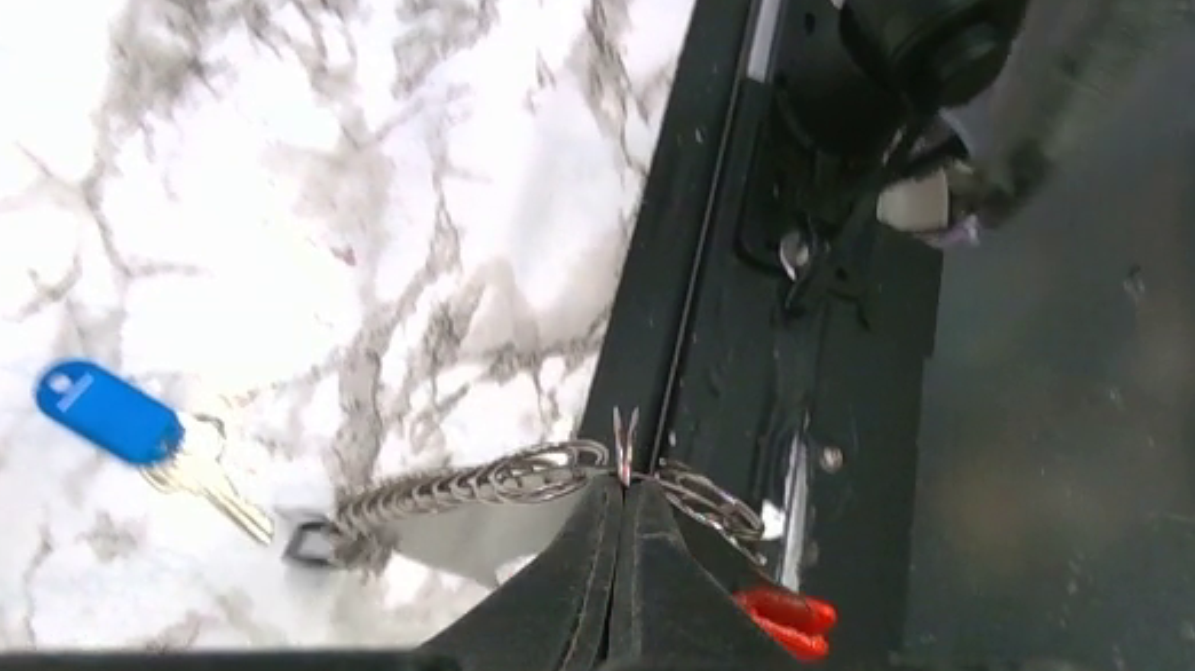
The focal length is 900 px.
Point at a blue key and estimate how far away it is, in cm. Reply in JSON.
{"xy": [81, 397], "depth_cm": 29.5}
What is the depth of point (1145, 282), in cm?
53.0
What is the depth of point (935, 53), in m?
0.351
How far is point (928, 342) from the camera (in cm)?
44.7
